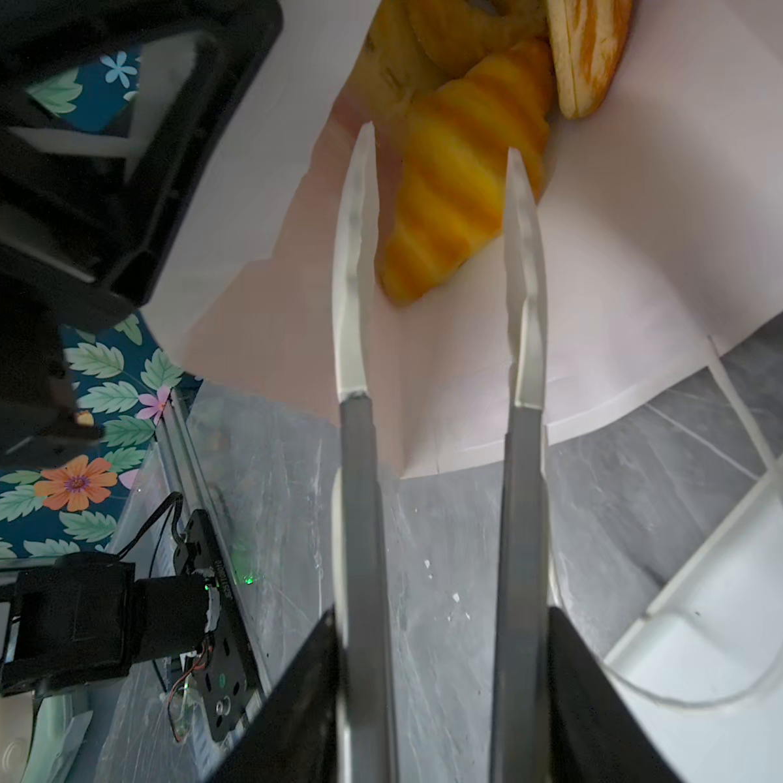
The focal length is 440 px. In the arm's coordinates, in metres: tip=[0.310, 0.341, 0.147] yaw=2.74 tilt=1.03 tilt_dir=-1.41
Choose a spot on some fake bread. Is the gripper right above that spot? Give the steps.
Fake bread: at (585, 47)
Going straight down, the gripper lands at: (435, 628)
Gap right in the image ≈ 0.030 m
Gap up in the image ≈ 0.205 m
Image right, in the arm's axes = (cos(yaw), sin(yaw)) = (cos(2.74), sin(2.74)) = (-0.920, 0.391)
Image up, in the arm's axes = (-sin(yaw), cos(yaw)) = (-0.391, -0.920)
Move = gap right × image right + gap up × image up = 0.030 × (-0.920, 0.391) + 0.205 × (-0.391, -0.920) = (-0.108, -0.177) m
Goal = tip + move = (0.310, 0.341) + (-0.108, -0.177) = (0.202, 0.164) m
Length of the move = √((-0.108)² + (-0.177)²) = 0.207 m
Lined up (within 0.02 m)? 0.207 ≥ 0.02, so no
